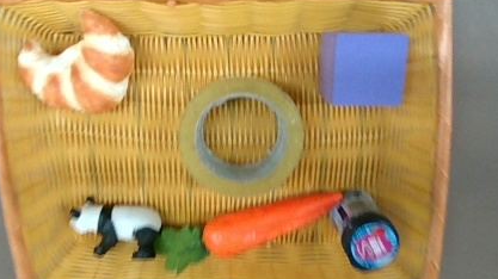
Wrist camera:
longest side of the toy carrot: 14.4 centimeters
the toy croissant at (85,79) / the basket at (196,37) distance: 11.3 centimeters
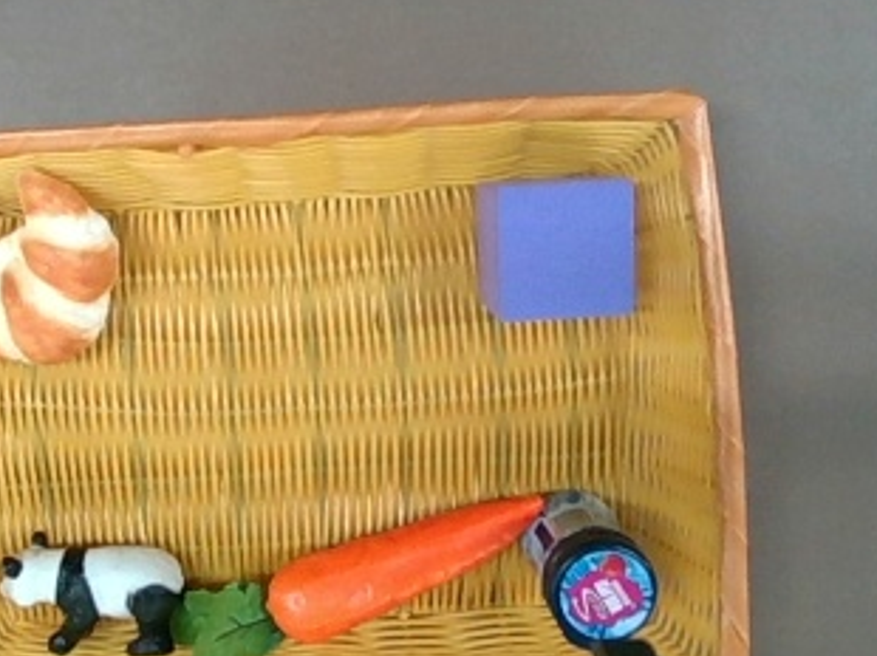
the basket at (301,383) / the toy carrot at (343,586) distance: 10.2 centimeters
